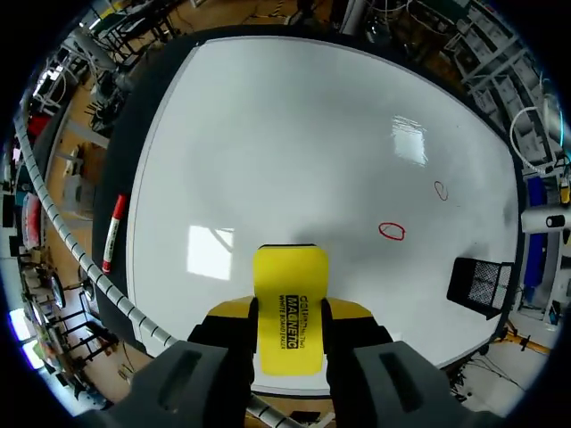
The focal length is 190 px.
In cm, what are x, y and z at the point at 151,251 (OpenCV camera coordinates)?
(-18.6, 4.5, 19.9)

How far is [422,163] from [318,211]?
0.174 meters

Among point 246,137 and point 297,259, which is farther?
point 246,137

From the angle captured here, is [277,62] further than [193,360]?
Yes

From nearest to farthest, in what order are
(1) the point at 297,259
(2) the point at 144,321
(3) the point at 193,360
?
(3) the point at 193,360
(1) the point at 297,259
(2) the point at 144,321

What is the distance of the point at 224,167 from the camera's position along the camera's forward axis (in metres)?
0.206

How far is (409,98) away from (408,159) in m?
0.123

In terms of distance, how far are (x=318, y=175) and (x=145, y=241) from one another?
24.2 centimetres

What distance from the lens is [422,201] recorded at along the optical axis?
0.211 m

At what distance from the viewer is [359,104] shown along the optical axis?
21.4 centimetres

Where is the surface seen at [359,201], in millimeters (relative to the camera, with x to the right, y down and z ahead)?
(80, -19, 209)

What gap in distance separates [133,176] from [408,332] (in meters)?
0.475

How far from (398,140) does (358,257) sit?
169mm

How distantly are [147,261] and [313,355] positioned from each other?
23.4cm

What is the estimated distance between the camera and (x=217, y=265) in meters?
0.201

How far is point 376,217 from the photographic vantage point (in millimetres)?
209

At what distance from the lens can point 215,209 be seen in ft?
0.669

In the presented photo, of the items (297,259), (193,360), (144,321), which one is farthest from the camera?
(144,321)

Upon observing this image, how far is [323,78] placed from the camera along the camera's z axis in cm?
21.5

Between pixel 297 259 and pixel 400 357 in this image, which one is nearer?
pixel 400 357

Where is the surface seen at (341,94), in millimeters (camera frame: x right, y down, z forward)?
(71, -172, 214)

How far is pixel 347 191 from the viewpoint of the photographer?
0.209 meters

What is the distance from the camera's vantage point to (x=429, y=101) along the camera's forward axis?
0.722ft
